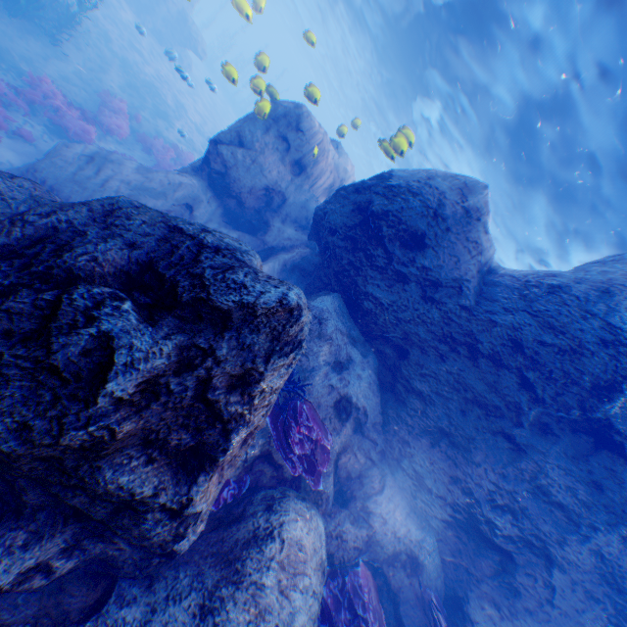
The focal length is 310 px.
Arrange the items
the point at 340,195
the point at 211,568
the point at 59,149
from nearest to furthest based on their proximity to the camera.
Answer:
the point at 211,568
the point at 340,195
the point at 59,149

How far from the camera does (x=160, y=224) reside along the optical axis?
306 cm

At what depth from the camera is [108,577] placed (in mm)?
3176

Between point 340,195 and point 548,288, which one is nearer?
point 548,288

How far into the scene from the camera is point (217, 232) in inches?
131

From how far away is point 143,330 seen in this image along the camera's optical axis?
2170 millimetres

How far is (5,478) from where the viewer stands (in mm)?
2521

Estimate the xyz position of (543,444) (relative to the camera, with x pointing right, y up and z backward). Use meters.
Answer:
(4.21, -2.40, -5.75)

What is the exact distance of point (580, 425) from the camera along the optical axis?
5.58m

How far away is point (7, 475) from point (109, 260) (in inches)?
73.5

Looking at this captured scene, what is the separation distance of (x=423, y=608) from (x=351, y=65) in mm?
36425

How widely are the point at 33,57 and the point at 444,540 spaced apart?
67.5 feet

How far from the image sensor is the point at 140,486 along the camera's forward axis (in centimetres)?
237

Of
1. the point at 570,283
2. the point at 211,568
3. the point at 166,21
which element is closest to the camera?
the point at 211,568

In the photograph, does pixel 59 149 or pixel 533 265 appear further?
pixel 533 265

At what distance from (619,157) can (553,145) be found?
2.50m

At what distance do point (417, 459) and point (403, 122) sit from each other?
989 inches

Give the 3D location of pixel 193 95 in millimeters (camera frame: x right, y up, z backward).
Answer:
(-9738, 17687, -25438)

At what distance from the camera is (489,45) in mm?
10711

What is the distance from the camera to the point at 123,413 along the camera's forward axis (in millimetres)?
2059

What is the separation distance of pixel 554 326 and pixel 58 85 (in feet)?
61.4

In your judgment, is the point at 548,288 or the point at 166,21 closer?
the point at 548,288

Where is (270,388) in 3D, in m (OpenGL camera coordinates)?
(-0.38, -0.66, -2.78)
